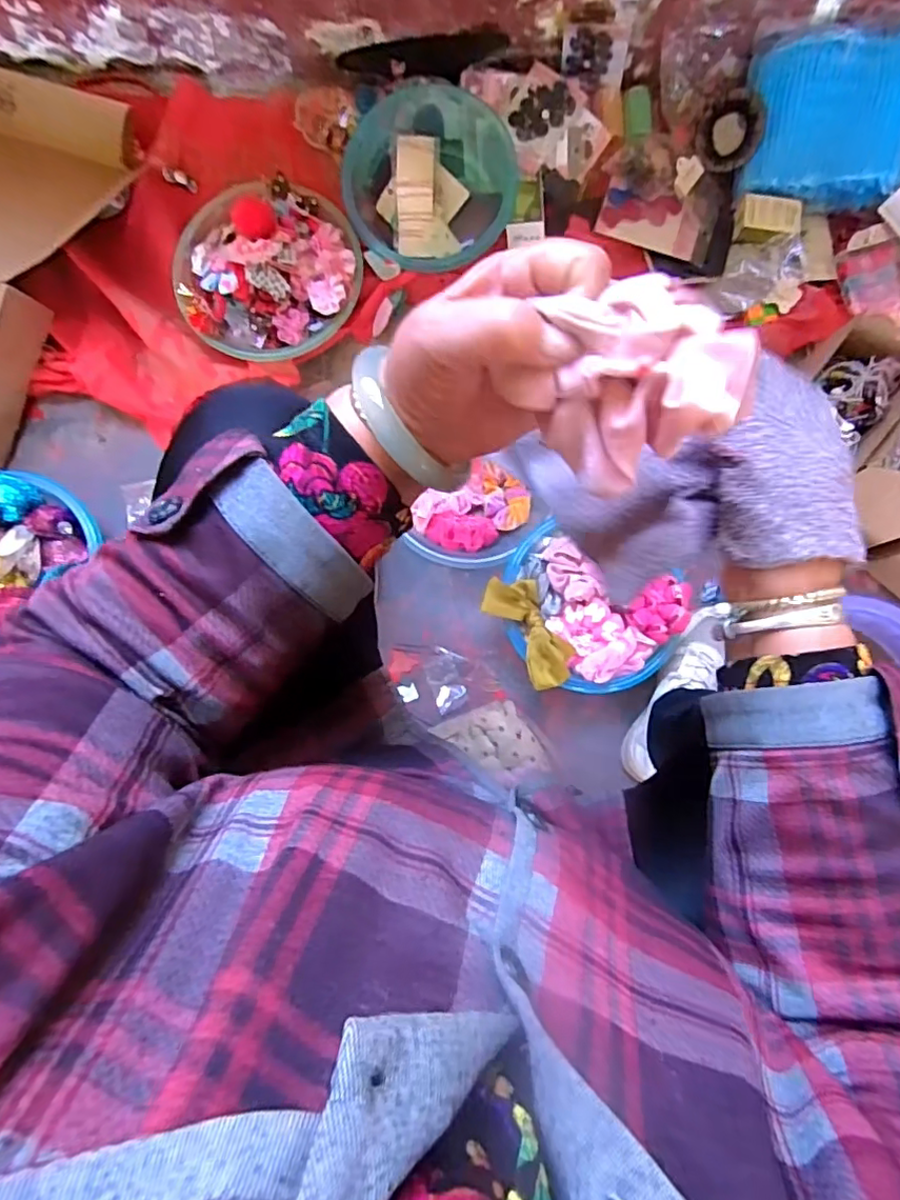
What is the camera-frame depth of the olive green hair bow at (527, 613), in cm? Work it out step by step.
Edge pixels: (492, 578), (563, 685)
Actual size across the view ≈ 15.5 cm
Size in the image = √((563 − 492)² + (685 − 578)²) = 128 px
Focal length ≈ 590 px
Distance = focal length × actual size / size in the image = 590 × 15.5 / 128 = 71.4 cm
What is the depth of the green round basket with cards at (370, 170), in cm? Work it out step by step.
Edge pixels: (430, 80), (430, 273)
Actual size across the view ≈ 26.3 cm
Size in the image = 273 − 80 = 193 px
Distance = focal length × actual size / size in the image = 590 × 26.3 / 193 = 80.4 cm
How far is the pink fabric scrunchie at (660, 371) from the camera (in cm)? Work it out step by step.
Edge pixels: (556, 373), (755, 372)
Actual size across the view ≈ 7.6 cm
Size in the image = √((755 − 556)² + (373 − 372)²) = 199 px
Distance = focal length × actual size / size in the image = 590 × 7.6 / 199 = 22.5 cm
